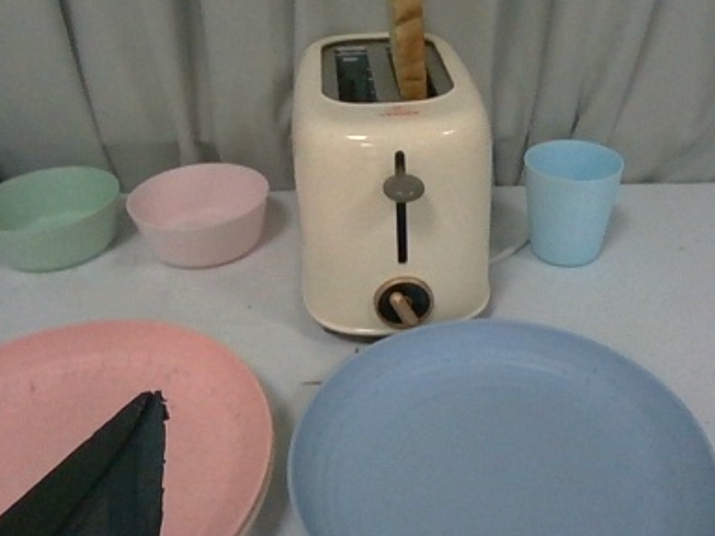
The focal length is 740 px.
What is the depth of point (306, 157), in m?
0.47
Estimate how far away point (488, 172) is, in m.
0.48
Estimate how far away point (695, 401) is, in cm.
46.9
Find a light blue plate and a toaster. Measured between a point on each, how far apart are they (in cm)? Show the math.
Light blue plate: at (501, 482), depth ~ 41.1 cm
Toaster: at (390, 170), depth ~ 45.2 cm
Gap in the image plane ~ 18.8 cm
Depth gap = 45.2 - 41.1 = 4.1 cm
Straight-line distance = sqrt(gap in the image plane**2 + depth gap**2) = sqrt(18.8**2 + 4.1**2) = 19.2 cm
